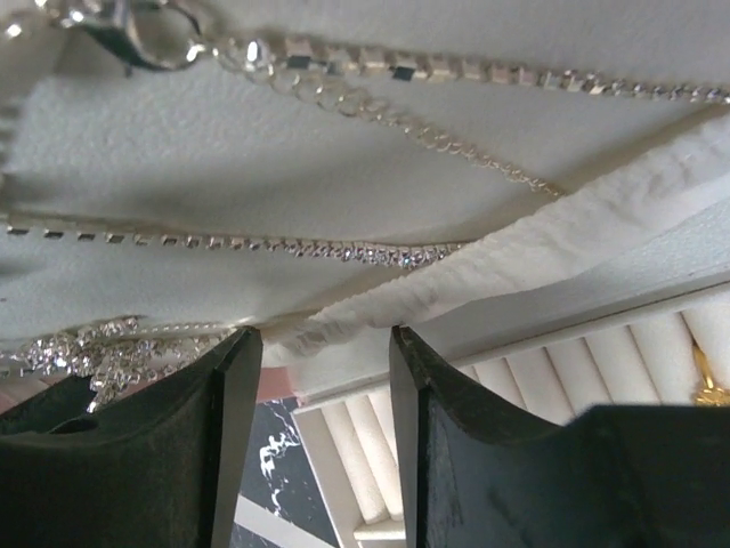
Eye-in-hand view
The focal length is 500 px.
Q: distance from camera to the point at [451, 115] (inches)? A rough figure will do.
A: about 3 inches
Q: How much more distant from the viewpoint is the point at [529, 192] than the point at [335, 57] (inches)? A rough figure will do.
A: about 2 inches
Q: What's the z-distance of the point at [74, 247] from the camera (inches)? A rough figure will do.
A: about 3 inches
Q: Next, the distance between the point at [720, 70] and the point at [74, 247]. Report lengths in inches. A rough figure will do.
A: about 4 inches
